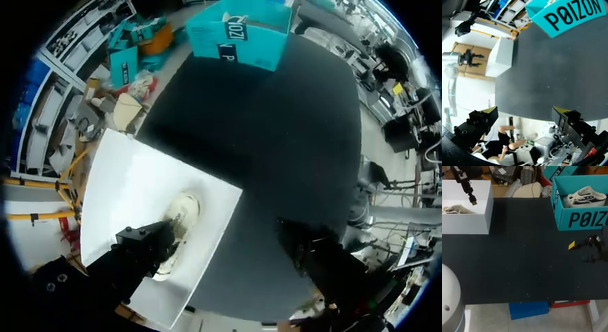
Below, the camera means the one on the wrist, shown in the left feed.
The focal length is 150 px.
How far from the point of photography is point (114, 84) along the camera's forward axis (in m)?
0.940

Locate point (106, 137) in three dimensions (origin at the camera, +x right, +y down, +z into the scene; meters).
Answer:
(-0.244, -0.068, 0.221)

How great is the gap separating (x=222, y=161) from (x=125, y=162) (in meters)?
0.258

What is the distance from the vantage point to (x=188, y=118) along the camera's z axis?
1.187 feet

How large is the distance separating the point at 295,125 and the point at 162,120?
1.204ft

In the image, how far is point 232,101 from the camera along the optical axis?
1.194 feet

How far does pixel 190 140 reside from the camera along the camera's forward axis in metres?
0.353

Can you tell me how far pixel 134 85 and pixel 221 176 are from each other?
139.9cm

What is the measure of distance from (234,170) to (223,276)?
27.8 cm

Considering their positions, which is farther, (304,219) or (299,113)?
(299,113)

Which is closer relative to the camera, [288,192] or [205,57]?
[288,192]

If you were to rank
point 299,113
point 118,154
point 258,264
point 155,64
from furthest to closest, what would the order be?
point 155,64 → point 299,113 → point 258,264 → point 118,154

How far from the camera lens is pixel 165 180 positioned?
13.46 inches

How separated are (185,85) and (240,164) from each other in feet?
0.959

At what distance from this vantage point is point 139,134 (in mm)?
361

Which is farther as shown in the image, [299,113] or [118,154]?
[299,113]

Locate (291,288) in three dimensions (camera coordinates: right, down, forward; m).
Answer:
(0.196, 0.351, 0.297)

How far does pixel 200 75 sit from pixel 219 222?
42.2 centimetres

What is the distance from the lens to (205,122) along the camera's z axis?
0.359 metres

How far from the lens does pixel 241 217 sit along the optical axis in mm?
327

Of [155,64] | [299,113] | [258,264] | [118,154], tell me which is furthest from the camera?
[155,64]

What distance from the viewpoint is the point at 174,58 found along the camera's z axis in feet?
3.930

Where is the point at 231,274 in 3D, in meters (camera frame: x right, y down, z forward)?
(0.016, 0.270, 0.308)
